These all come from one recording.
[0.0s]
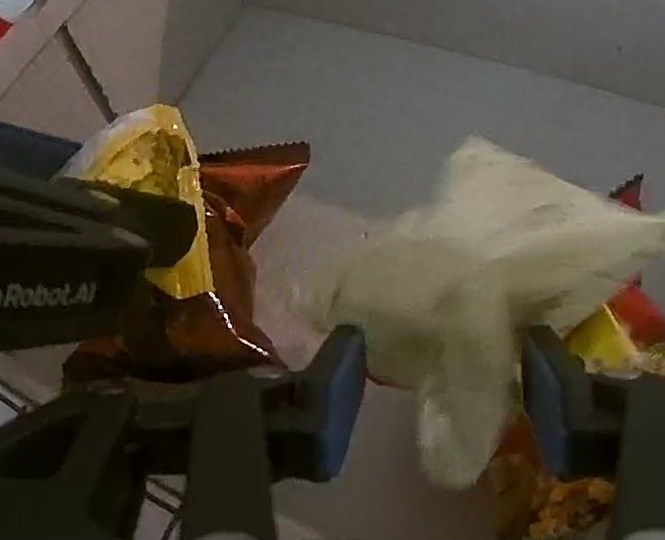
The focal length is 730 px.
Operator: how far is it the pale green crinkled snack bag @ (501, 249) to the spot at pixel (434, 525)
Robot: They're about 119mm apart.
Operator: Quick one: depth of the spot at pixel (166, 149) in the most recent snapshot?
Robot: That's 196mm.
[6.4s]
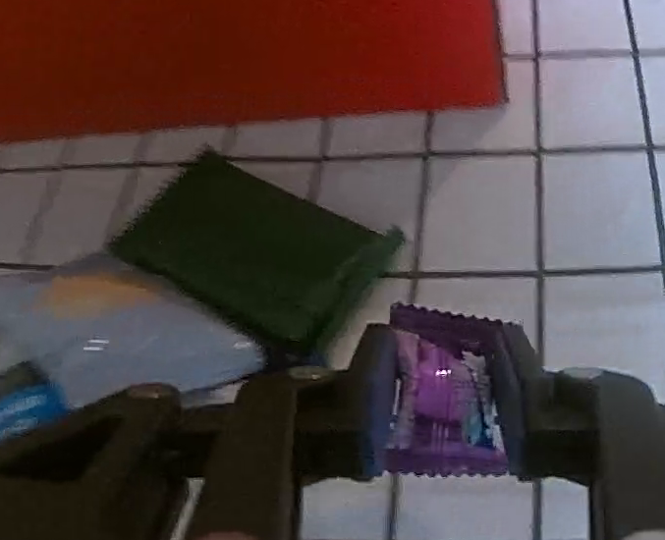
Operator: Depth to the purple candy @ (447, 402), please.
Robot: I'd say 129mm.
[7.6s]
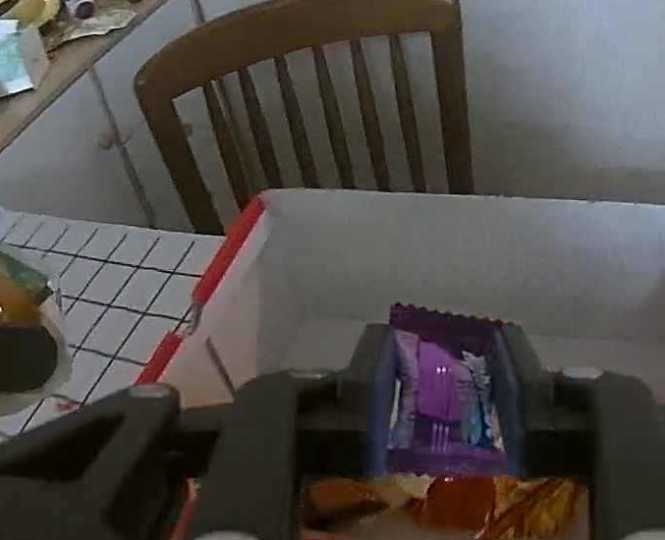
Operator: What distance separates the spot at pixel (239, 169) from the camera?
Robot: The spot at pixel (239, 169) sits about 1064mm away.
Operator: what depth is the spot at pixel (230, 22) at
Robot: Looks like 925mm.
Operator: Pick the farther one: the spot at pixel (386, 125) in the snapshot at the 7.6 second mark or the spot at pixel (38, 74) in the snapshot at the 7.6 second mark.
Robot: Farther: the spot at pixel (386, 125) in the snapshot at the 7.6 second mark
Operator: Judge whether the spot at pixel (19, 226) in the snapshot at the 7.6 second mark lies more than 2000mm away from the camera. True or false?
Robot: false
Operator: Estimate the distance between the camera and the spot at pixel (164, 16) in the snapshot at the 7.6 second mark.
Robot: Its depth is about 1111mm.
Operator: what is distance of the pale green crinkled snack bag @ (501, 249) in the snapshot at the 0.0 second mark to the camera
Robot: Depth: 136mm.
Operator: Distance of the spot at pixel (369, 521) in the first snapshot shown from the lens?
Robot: Maybe 224mm.
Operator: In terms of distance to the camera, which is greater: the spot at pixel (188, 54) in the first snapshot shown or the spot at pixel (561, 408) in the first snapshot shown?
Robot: The spot at pixel (188, 54) in the first snapshot shown is farther.
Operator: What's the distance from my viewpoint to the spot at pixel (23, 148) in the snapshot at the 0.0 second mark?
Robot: That's 183mm.
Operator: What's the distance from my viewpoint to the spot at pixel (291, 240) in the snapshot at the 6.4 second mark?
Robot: Somewhere near 231mm.
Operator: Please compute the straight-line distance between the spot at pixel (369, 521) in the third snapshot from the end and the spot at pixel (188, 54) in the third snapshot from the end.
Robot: ~210mm
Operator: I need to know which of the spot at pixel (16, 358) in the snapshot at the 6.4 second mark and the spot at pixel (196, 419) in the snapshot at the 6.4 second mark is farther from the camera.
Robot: The spot at pixel (16, 358) in the snapshot at the 6.4 second mark.
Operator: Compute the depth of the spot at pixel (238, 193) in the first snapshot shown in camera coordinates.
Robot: Somewhere near 240mm.
